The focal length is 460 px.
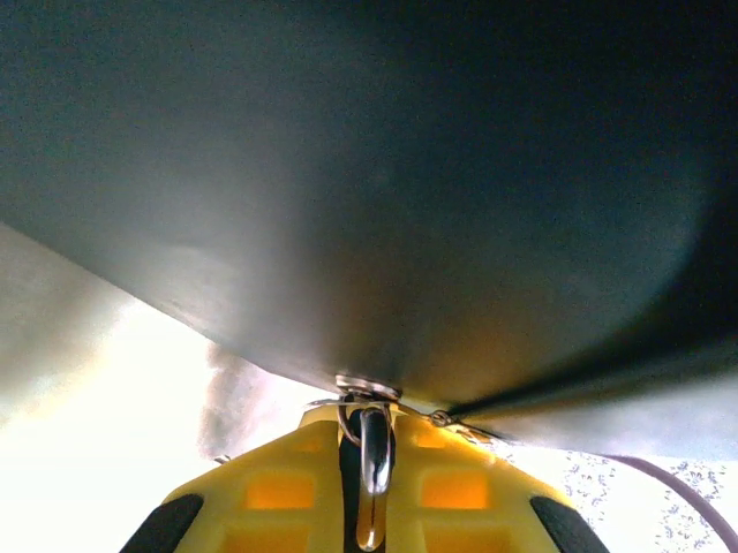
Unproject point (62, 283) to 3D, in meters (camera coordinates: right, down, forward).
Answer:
(-0.049, 0.001, 0.074)

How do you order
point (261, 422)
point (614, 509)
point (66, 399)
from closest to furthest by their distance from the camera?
1. point (66, 399)
2. point (261, 422)
3. point (614, 509)

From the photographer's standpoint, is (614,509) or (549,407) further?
(614,509)

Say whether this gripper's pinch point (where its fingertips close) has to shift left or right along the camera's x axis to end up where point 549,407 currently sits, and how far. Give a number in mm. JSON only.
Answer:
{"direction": "right", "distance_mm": 27}

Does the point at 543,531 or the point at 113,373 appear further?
the point at 113,373

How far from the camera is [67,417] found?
0.284ft

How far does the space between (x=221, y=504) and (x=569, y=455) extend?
701 mm

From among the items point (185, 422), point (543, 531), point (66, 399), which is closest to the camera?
point (543, 531)

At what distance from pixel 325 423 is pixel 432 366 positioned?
28mm

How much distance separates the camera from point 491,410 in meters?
0.08

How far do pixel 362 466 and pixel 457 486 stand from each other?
1.5 centimetres

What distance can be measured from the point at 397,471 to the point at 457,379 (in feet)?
0.06

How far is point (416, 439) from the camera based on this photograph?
0.08m

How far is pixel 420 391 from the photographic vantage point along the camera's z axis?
8.4 cm

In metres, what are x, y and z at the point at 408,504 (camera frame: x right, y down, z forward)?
(0.007, 0.031, 0.062)

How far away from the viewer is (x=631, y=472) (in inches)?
24.89

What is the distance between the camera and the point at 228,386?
161 mm

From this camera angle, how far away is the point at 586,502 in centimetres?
62.7

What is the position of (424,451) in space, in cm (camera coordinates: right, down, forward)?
(1.1, 2.9, 7.6)

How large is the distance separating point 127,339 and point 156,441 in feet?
0.14

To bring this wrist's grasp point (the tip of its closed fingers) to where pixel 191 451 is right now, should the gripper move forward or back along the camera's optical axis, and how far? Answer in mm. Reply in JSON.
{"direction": "forward", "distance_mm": 55}

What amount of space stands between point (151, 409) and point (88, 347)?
0.04m

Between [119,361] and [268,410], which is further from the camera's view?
[268,410]

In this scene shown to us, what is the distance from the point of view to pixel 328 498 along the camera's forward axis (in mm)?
63

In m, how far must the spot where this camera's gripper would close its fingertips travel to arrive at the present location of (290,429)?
0.20

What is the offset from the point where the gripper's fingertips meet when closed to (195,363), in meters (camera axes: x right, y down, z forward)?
(-0.048, -0.010, 0.036)

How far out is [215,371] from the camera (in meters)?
0.14
